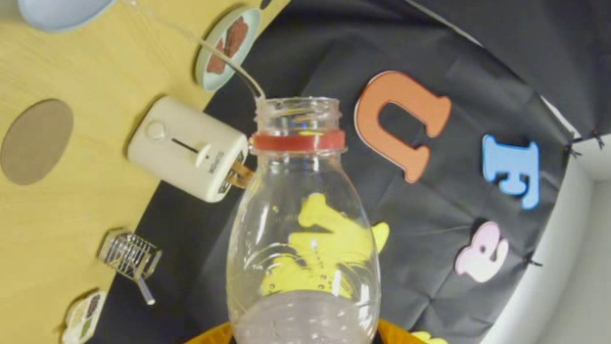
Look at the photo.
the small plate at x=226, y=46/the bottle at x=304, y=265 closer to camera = bottle
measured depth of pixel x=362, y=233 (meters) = 0.103
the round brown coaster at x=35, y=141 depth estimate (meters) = 0.242
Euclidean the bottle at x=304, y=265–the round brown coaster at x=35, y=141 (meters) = 0.321
